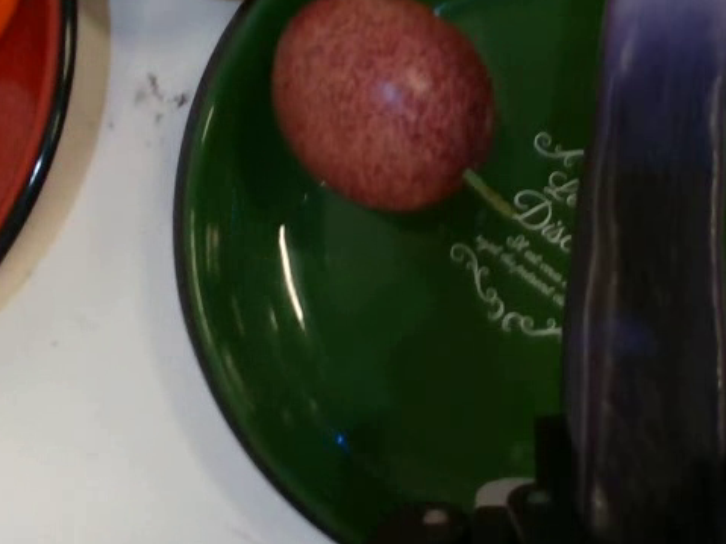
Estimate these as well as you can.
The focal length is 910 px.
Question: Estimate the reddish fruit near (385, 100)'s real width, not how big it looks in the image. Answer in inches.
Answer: around 2.6 in

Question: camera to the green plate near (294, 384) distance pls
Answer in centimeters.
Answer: around 30.1 cm

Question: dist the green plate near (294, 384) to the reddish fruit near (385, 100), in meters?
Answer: around 0.102 m

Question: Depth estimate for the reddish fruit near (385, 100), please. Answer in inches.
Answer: around 9.9 in

